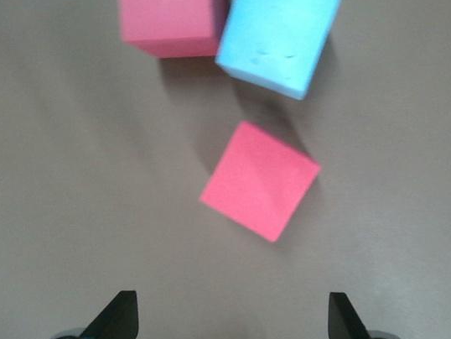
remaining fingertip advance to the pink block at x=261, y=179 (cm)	6.0
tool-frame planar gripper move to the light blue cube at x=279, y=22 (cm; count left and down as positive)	-2.6, -16.1
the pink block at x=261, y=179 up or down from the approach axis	up
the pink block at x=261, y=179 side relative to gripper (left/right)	right
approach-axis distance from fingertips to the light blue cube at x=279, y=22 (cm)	5.0
